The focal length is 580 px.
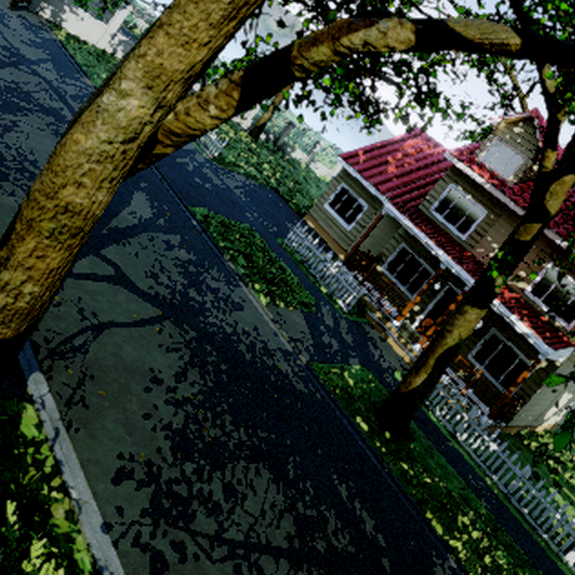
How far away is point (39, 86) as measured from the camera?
60.7 feet

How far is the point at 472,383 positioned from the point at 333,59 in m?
15.2

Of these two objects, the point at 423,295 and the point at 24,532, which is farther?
the point at 423,295

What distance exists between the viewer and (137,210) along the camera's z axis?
15437 mm

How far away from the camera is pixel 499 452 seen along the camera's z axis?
15.4 metres

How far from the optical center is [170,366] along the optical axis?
417 inches

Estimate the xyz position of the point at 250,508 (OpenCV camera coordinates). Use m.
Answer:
(-0.45, 3.11, 8.89)

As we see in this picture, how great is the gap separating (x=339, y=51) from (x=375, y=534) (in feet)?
27.8

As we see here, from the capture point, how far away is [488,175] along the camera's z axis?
66.6ft

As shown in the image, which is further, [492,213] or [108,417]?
[492,213]

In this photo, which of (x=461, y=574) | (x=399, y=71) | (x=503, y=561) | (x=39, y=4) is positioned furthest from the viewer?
(x=39, y=4)

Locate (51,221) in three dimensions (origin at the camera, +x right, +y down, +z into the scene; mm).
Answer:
(-1767, -546, 4783)

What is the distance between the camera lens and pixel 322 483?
10.6 meters

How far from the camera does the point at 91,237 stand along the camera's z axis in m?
12.6

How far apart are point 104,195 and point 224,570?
513cm

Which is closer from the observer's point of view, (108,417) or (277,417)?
(108,417)

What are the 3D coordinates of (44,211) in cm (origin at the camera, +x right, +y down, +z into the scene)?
(-181, -61, 475)

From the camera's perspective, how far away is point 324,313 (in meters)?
17.9

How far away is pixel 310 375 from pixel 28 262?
966cm

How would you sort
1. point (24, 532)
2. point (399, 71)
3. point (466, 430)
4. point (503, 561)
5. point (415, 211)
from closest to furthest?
point (24, 532), point (399, 71), point (503, 561), point (466, 430), point (415, 211)

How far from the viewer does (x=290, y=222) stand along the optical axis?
24.4 metres

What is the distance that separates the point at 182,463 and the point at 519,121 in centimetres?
1758

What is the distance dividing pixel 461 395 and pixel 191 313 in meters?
9.66
